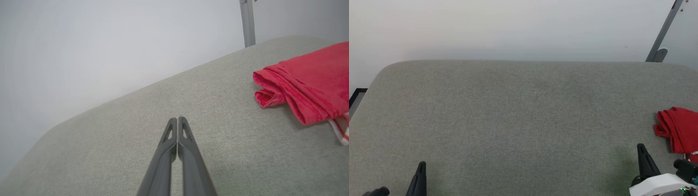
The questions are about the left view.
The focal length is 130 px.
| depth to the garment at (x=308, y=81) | 16.7 centimetres |
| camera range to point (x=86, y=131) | 38.4 centimetres |
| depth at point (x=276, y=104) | 19.9 centimetres |
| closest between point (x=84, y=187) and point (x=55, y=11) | Point (x=84, y=187) |
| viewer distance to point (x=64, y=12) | 49.4 centimetres |
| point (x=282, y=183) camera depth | 13.6 centimetres |
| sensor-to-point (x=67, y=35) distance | 54.4 centimetres |
